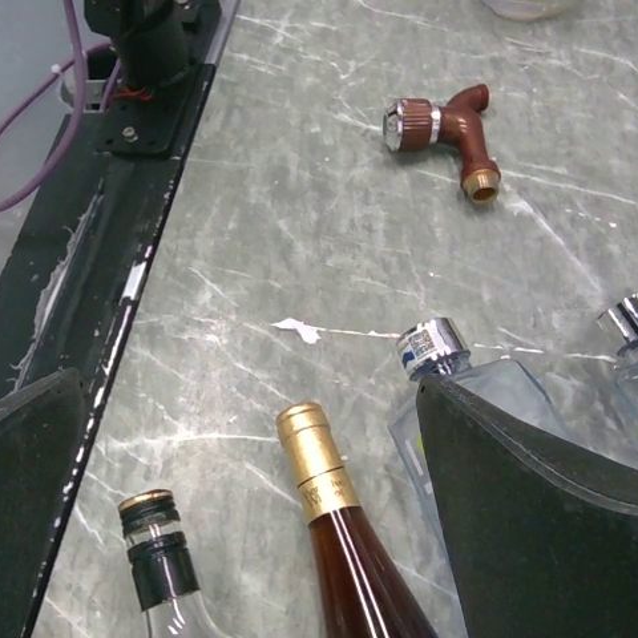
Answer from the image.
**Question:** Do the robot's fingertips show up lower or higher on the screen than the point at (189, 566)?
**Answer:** The robot's fingertips are higher in the picture.

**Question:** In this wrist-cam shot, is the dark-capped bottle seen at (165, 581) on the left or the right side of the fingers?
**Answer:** Hmm, left.

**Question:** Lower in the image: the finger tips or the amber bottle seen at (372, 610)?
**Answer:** The amber bottle seen at (372, 610) is lower in the image.

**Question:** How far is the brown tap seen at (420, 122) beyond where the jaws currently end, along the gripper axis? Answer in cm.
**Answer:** About 29.7 centimetres, forward only.

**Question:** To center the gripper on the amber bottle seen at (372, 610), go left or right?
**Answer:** right

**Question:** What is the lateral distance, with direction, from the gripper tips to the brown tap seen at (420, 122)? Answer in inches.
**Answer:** Should be 4.6 inches to the right.

